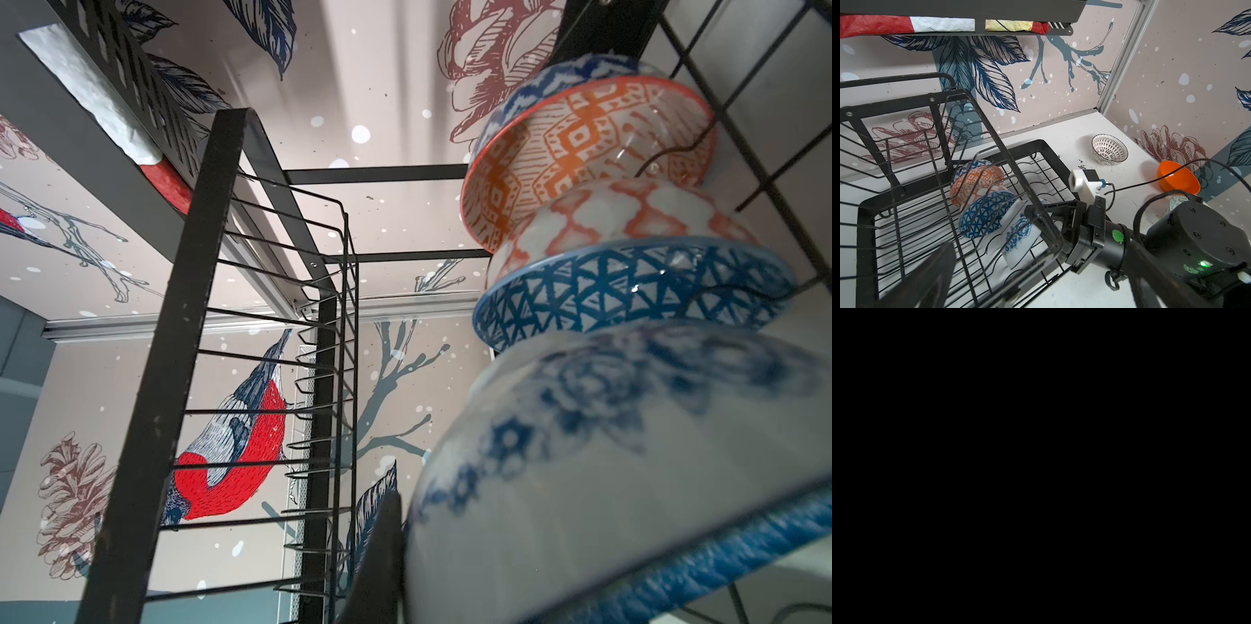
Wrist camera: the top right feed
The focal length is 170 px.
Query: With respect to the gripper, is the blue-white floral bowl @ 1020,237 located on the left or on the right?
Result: Should be left.
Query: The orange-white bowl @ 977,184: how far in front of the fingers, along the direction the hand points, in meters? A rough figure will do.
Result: Still 0.21 m.
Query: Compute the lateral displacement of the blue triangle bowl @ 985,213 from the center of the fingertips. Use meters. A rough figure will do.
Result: Just about 0.09 m to the left.
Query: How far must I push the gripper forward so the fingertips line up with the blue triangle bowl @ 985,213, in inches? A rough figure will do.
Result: It's 7 in.
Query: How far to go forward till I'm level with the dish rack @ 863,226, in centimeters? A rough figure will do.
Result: The dish rack @ 863,226 is 16 cm ahead.
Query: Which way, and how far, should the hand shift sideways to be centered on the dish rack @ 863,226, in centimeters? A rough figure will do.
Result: Roughly 31 cm to the left for the dish rack @ 863,226.
